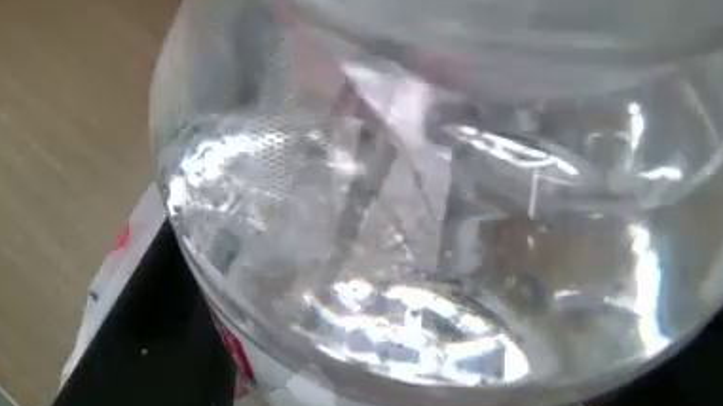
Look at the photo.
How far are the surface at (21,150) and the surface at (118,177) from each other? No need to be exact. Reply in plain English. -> Around 3 inches, point to point.
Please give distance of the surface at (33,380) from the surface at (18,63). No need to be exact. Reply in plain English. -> Somewhere around 11 inches.
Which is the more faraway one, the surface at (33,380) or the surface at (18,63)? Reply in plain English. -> The surface at (18,63) is deeper.
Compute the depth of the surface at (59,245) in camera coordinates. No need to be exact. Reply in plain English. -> The surface at (59,245) sits about 17 inches away.
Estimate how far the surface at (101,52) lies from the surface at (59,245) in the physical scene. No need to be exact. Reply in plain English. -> Straight line: 7 inches.
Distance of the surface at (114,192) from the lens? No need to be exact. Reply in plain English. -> Roughly 18 inches.
